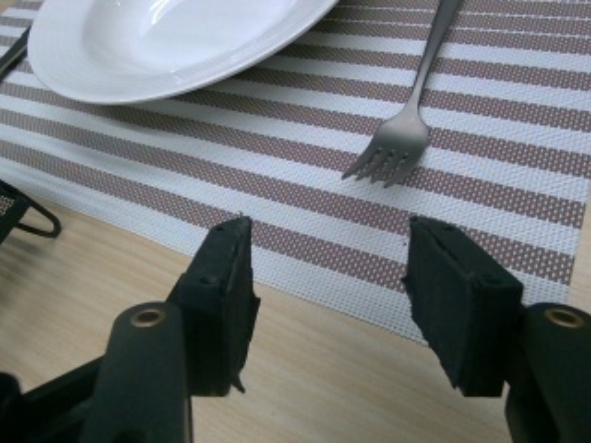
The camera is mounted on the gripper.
The surface at (259, 342) nearer to the lens than the fork at (412, 111)? Yes or no? Yes
How far back from the lens is the surface at (590, 290)? Tell me briefly. Around 13.2 cm.
Estimate depth: the surface at (577, 416). Tell me briefly. About 4.8 cm.
Is the surface at (54, 270) further back in the scene than the surface at (556, 224)? Yes or no? Yes
What's the depth to the surface at (501, 35)? Tell me briefly. Somewhere near 19.8 cm.
